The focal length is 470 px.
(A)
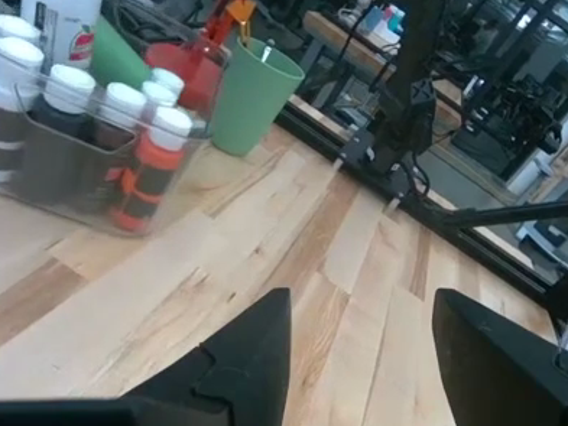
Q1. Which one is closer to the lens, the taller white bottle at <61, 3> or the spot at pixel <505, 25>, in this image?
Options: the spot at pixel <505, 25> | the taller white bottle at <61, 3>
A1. the taller white bottle at <61, 3>

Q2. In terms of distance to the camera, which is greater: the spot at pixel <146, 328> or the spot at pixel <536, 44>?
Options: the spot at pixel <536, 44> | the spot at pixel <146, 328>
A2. the spot at pixel <536, 44>

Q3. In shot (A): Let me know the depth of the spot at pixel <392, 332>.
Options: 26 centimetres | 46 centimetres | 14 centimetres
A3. 46 centimetres

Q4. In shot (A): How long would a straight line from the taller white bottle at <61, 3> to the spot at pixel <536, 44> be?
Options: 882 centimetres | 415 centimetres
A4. 415 centimetres

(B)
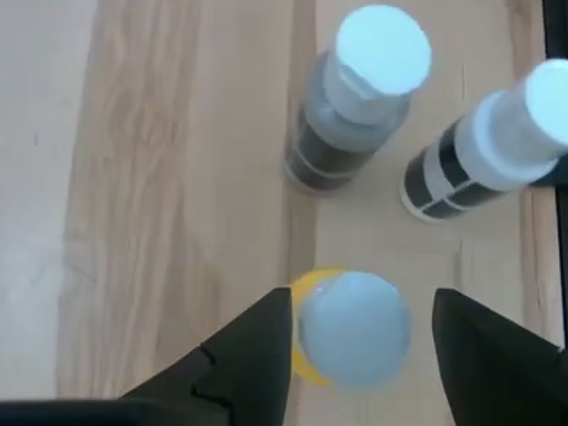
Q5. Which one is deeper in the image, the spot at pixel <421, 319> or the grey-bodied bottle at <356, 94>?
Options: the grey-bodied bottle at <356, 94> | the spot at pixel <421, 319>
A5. the spot at pixel <421, 319>

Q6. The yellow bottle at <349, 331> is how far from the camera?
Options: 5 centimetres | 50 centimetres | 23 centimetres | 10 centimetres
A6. 10 centimetres

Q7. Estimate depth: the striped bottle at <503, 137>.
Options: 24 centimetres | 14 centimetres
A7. 14 centimetres

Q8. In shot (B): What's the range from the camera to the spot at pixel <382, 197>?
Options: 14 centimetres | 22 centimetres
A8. 22 centimetres

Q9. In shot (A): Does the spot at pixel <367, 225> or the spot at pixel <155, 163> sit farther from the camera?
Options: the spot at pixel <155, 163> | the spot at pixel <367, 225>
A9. the spot at pixel <367, 225>

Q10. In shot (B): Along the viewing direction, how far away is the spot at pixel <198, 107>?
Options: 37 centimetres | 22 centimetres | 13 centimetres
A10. 22 centimetres

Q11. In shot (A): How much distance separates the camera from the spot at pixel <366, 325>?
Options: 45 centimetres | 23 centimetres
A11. 45 centimetres

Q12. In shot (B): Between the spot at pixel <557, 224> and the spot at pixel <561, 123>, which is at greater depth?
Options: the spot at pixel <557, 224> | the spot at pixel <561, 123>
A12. the spot at pixel <557, 224>

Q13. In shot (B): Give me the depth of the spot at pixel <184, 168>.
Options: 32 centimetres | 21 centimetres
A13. 21 centimetres

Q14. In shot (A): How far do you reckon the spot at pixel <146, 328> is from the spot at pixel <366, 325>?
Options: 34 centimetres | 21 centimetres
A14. 21 centimetres

